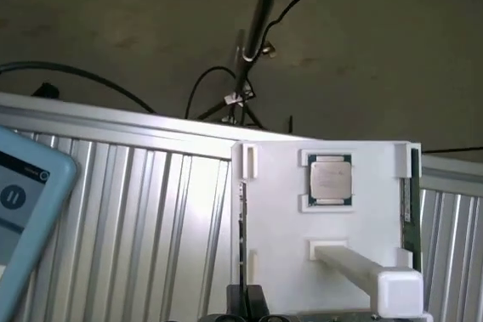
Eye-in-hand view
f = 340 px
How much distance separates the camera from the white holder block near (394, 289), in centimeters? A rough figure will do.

Approx. 21 centimeters

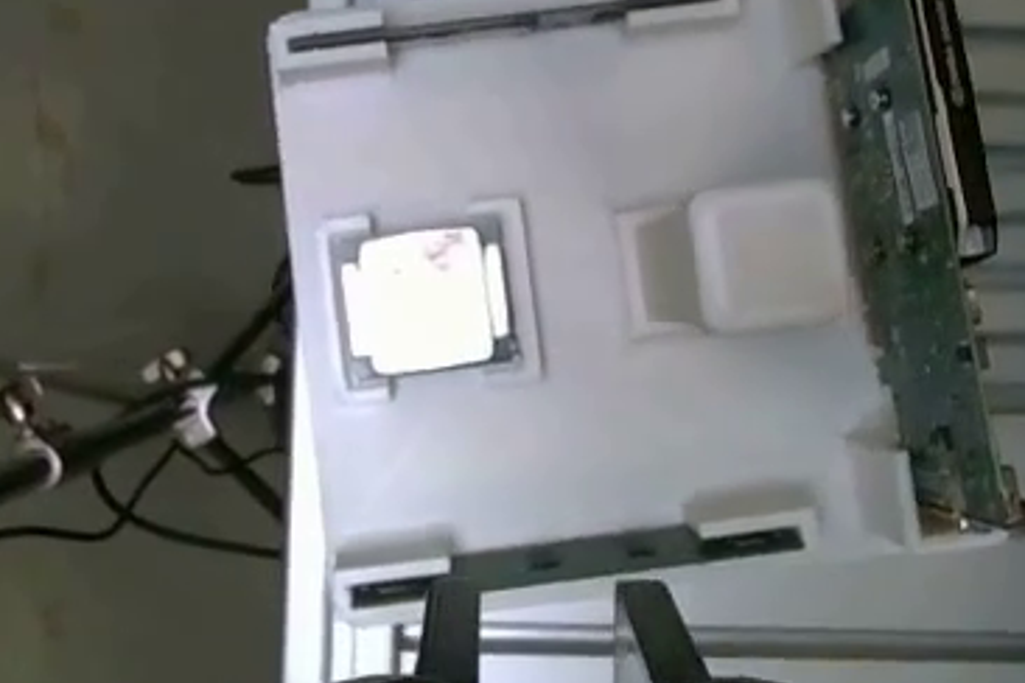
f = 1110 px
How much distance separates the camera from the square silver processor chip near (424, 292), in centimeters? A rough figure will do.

Approx. 34 centimeters

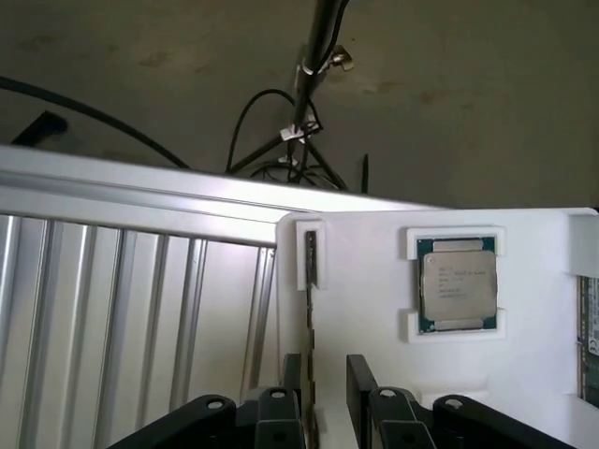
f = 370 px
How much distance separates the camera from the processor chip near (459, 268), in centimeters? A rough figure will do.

Approx. 20 centimeters

